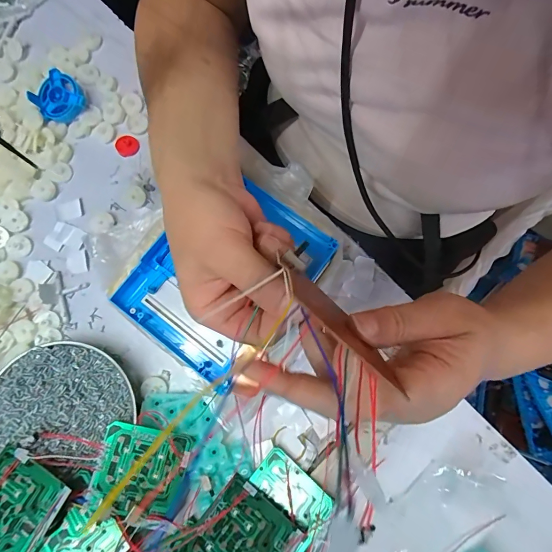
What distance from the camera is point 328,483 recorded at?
0.30 m

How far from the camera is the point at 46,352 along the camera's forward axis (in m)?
0.32

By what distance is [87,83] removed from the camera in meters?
0.39

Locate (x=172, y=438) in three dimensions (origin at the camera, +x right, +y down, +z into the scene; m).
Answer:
(-0.089, 0.140, 0.306)

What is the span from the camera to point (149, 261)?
1.042 ft

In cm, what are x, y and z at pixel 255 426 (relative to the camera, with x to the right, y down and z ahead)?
(-1.9, 13.9, 32.7)

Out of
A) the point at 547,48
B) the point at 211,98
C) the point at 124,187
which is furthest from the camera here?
the point at 124,187

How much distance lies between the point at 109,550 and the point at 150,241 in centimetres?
24.9

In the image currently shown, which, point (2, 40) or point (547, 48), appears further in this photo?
point (2, 40)

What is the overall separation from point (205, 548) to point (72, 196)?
350 millimetres

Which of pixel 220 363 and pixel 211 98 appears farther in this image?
pixel 220 363

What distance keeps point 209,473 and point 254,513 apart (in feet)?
0.17

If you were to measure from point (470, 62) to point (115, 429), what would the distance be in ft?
1.20

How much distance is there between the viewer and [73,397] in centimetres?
31.6

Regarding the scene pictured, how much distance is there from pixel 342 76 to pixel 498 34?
0.295 feet

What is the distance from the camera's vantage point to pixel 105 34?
0.41 metres

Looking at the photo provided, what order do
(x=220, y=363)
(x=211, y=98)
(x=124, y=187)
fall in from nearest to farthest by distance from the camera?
1. (x=211, y=98)
2. (x=220, y=363)
3. (x=124, y=187)

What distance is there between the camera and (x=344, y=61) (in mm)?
231

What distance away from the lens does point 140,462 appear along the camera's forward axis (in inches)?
11.73

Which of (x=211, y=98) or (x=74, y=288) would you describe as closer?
(x=211, y=98)

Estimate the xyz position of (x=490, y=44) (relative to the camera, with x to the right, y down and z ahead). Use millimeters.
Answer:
(116, -125, 191)

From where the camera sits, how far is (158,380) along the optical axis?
0.33 metres

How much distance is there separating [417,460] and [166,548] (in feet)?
0.72
